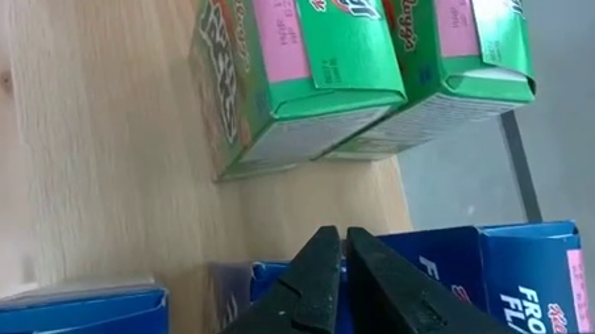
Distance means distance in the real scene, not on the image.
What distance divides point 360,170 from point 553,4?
2.006 metres

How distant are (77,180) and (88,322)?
0.438 ft

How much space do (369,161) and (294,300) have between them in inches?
7.55

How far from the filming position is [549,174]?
1.621 meters

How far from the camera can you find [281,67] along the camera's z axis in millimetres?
113

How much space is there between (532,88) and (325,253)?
0.337 ft

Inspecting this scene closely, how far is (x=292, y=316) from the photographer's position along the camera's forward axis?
0.063 metres

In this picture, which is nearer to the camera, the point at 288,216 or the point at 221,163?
the point at 221,163

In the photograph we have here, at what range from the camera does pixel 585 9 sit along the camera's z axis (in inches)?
73.30

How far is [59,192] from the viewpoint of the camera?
0.656 ft

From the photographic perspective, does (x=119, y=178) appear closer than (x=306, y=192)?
Yes

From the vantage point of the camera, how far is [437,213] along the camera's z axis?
4.687 feet

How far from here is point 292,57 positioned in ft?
0.373

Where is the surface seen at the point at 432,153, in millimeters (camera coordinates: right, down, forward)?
(467, -48, 1467)

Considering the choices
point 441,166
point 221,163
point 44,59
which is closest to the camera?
point 221,163

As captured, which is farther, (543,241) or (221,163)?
(221,163)

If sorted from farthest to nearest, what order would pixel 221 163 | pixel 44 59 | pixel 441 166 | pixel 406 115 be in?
1. pixel 441 166
2. pixel 44 59
3. pixel 221 163
4. pixel 406 115

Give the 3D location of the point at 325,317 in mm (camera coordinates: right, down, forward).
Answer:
(4, 22, 63)

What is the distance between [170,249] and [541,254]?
0.161m

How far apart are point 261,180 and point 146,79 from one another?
7.9cm

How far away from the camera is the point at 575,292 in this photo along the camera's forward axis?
4.99 inches

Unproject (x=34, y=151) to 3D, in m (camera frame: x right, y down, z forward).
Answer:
(-0.121, -0.007, 0.200)

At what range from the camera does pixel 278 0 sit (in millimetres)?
115
